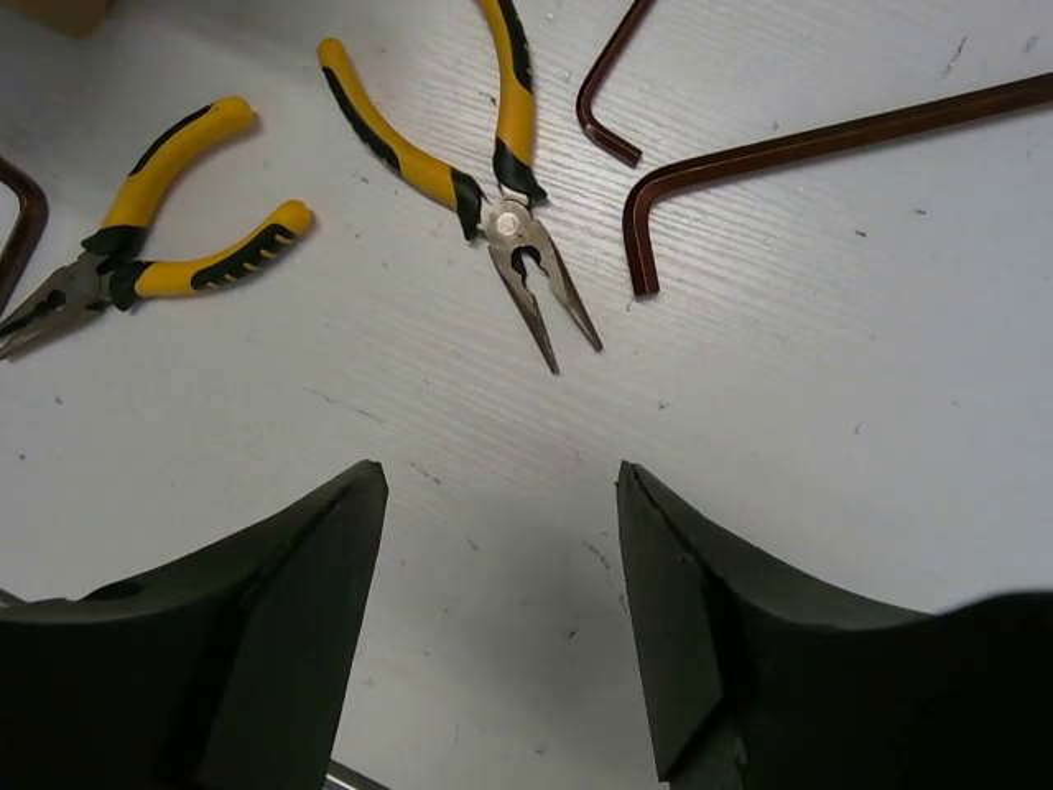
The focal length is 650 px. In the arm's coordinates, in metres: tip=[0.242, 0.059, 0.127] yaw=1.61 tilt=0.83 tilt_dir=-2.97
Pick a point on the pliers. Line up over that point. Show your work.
Pliers: pixel (107, 275)
Where the gripper would land: (552, 426)
Gap right in the picture ≈ -0.193 m
Gap up in the picture ≈ 0.063 m
Picture right, in the arm's axes = (cos(yaw), sin(yaw)) = (cos(1.61), sin(1.61)) = (-0.039, 0.999)
Picture up, in the arm's axes = (-sin(yaw), cos(yaw)) = (-0.999, -0.039)
Move = gap right × picture right + gap up × picture up = -0.193 × (-0.039, 0.999) + 0.063 × (-0.999, -0.039) = (-0.055, -0.195) m
New position = tip + move = (0.242, 0.059) + (-0.055, -0.195) = (0.187, -0.136) m
Distance to move = √((-0.055)² + (-0.195)²) = 0.203 m
Lined up before moving (within 0.02 m)? 0.203 ≥ 0.02, so no
